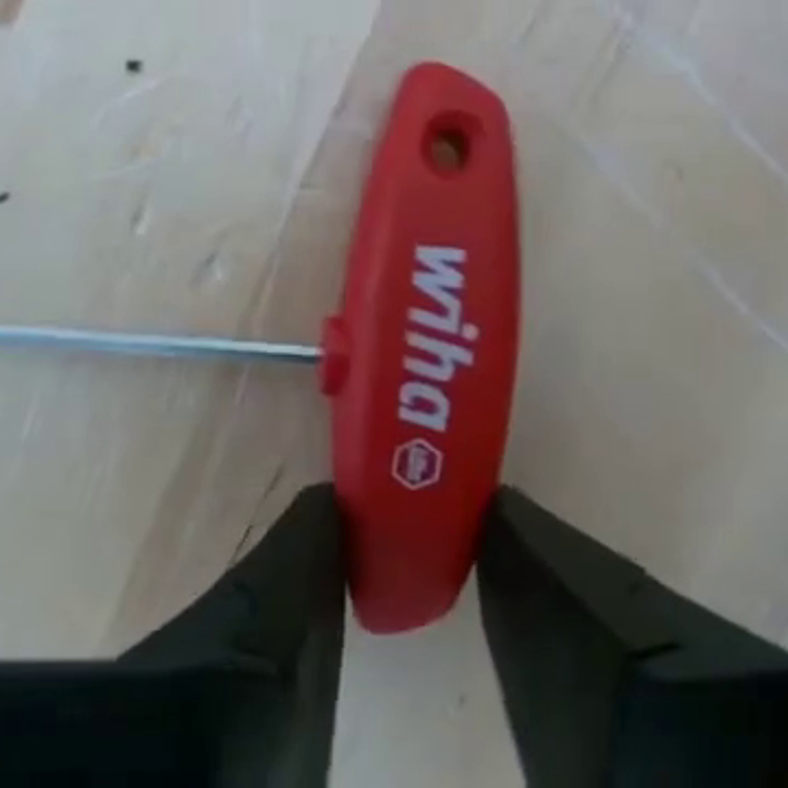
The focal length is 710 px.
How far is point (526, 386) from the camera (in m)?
0.100
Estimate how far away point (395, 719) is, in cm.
10.5
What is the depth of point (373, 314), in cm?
8.5
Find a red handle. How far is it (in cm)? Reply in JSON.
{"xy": [421, 331], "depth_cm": 8.6}
